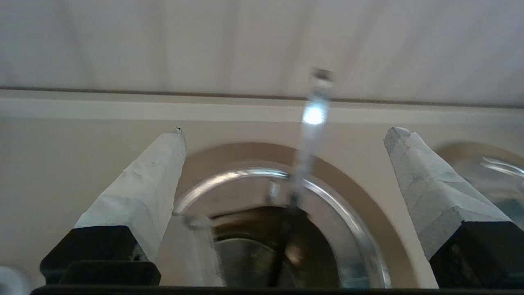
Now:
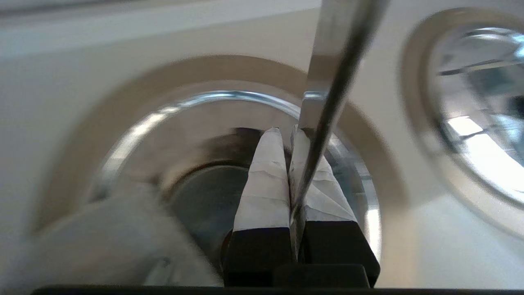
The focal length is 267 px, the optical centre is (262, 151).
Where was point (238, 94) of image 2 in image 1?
[291, 177]
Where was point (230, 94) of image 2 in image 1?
[286, 175]
